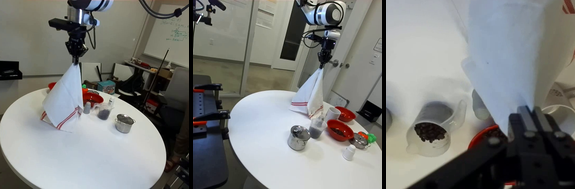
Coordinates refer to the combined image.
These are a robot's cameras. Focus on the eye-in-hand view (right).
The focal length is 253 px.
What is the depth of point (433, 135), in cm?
51.4
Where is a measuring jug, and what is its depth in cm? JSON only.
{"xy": [435, 113], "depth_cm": 48.7}
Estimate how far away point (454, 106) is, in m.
0.536
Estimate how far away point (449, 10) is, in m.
0.437
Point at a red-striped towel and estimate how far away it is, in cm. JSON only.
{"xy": [509, 43], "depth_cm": 17.2}
